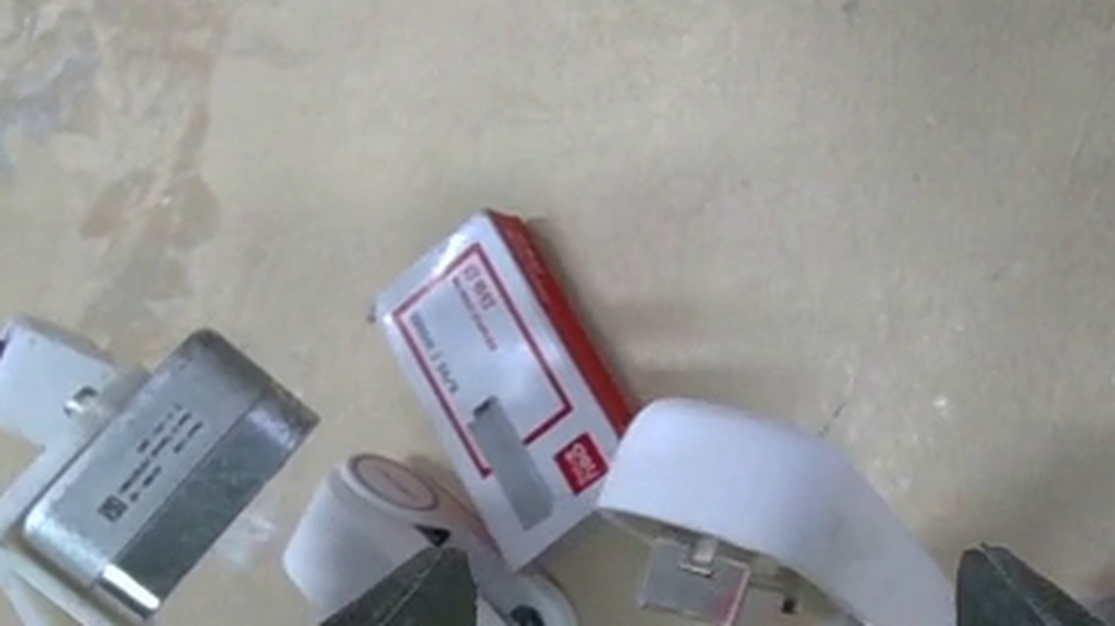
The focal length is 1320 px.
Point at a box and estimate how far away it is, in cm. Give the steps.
Location: (508, 375)
Edge pixels: (438, 246), (585, 515)
Span in the image = sqrt((585 - 438)^2 + (515 - 246)^2) = 307 px
Physical span ≈ 6.7 cm
Depth = focal length * physical span / span in the image = 1320 * 6.7 / 307 = 28.8 cm
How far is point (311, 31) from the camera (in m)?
0.32
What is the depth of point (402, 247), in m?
0.31
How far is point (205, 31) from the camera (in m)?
0.33
